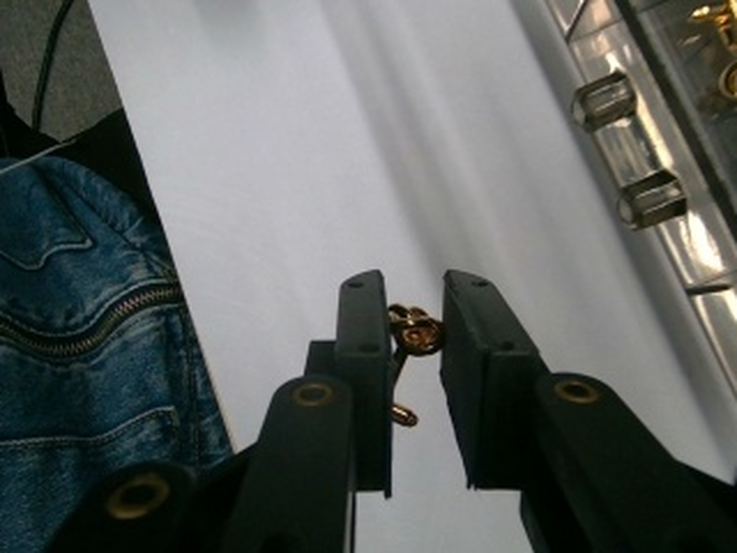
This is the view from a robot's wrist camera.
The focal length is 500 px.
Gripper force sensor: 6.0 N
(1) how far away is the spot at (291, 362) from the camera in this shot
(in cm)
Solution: 19.5 centimetres.
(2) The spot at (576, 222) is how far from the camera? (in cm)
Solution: 19.4 centimetres.
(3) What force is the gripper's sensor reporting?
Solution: The gripper's force sensor reports 6.0 N.
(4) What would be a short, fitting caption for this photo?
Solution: Black gripper around a gold-coloured trinket
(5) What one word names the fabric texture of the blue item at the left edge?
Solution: Denim
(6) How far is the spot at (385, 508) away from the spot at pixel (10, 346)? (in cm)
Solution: 16.1 centimetres.
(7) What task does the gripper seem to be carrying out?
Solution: Picking up a small metal item
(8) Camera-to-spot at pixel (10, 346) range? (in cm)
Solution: 19.8 centimetres.
